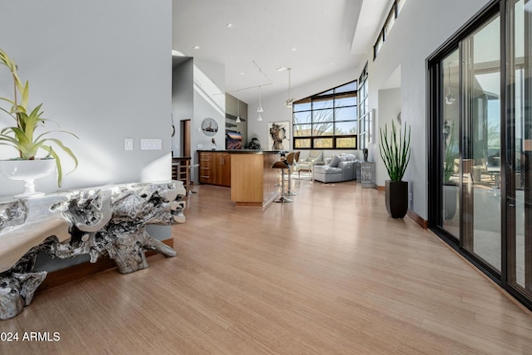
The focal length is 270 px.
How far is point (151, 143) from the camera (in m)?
2.604
